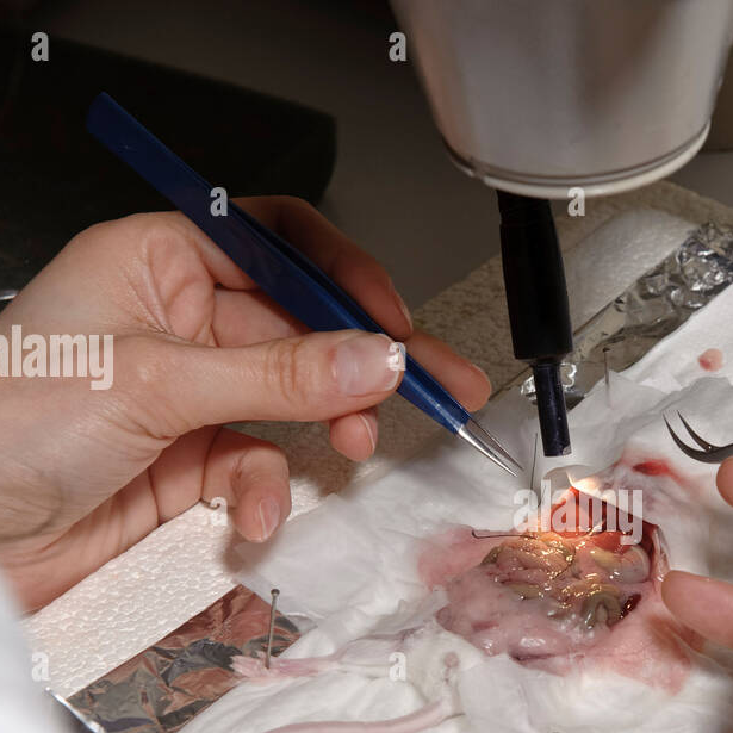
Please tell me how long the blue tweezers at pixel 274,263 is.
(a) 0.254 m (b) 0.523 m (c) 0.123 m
c
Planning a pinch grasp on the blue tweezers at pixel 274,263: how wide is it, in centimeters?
1.1 cm
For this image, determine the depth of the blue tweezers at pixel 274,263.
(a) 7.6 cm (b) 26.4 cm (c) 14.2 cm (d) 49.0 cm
d
